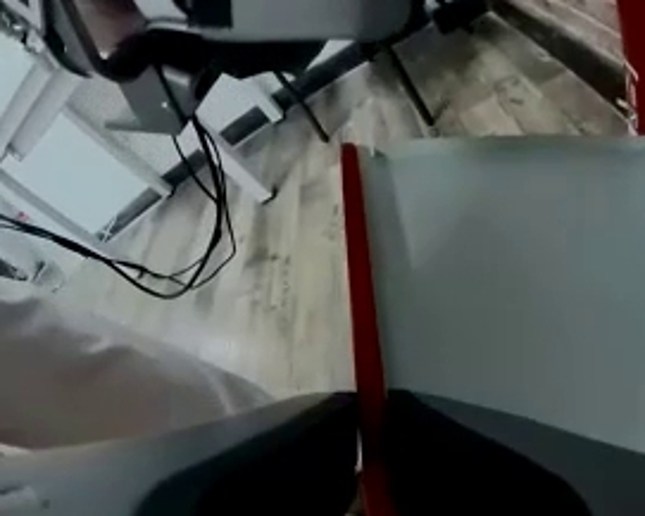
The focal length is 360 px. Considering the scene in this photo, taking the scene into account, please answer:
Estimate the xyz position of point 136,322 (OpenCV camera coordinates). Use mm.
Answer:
(-681, 240, 1272)

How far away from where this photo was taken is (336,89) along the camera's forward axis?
1.312 m

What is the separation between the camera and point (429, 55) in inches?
40.82

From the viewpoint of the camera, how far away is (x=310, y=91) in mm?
1408

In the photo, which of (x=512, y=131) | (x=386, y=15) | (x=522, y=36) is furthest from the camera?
(x=522, y=36)

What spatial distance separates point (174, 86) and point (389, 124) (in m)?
0.902

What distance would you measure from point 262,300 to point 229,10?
815 millimetres

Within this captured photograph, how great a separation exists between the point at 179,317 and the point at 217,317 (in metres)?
0.203

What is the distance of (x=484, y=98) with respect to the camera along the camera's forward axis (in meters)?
0.773

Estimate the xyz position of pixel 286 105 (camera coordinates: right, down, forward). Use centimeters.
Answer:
(-16.6, -65.2, 146.7)

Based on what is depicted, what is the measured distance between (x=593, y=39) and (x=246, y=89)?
126.0 centimetres

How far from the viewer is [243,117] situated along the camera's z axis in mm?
1506

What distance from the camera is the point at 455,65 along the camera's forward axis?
91.9 centimetres

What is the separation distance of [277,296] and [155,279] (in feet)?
2.379

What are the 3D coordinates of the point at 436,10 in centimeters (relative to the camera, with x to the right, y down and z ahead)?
(36.6, -83.5, 99.8)

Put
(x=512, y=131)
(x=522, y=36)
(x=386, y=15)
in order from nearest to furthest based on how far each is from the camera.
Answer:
(x=386, y=15), (x=512, y=131), (x=522, y=36)

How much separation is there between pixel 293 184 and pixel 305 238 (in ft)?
0.851

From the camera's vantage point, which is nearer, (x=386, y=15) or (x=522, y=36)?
(x=386, y=15)

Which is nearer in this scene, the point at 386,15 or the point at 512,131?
the point at 386,15

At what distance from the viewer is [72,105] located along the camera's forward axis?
4.510 feet

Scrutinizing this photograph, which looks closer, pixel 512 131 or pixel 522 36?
pixel 512 131

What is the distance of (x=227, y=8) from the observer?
0.106 meters

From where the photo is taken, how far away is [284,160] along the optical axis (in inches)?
48.62
